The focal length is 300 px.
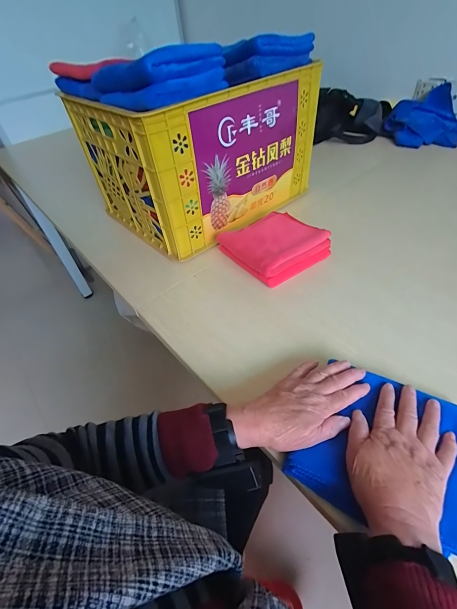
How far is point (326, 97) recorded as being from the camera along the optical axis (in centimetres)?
133.0

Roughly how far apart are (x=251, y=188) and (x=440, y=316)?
47.2 cm

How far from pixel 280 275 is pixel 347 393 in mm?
272

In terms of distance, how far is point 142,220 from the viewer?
725mm

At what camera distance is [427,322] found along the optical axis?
0.49 m

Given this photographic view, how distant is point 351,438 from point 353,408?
0.149 feet

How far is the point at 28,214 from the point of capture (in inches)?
86.31

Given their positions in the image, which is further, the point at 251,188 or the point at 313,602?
the point at 313,602

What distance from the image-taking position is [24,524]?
0.527ft

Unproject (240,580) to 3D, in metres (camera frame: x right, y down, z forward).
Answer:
(0.008, 0.190, 0.208)

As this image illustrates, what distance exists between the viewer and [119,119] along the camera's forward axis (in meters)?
0.54

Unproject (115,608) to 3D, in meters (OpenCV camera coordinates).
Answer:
(-0.054, 0.145, 0.144)

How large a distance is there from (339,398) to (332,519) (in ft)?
0.41

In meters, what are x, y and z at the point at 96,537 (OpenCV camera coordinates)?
(-0.076, 0.135, 0.175)

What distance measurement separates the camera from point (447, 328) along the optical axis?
0.48 meters

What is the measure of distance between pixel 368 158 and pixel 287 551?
1308 mm

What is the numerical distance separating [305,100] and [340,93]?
85.9cm

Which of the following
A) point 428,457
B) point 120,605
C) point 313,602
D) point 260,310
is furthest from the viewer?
point 313,602

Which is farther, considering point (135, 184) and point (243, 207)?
point (243, 207)

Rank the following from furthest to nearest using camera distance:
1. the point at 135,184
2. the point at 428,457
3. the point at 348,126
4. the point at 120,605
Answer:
the point at 348,126 > the point at 135,184 > the point at 428,457 > the point at 120,605

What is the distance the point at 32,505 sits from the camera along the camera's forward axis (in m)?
0.17

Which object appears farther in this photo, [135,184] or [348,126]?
[348,126]

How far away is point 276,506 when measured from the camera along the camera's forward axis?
0.99 meters
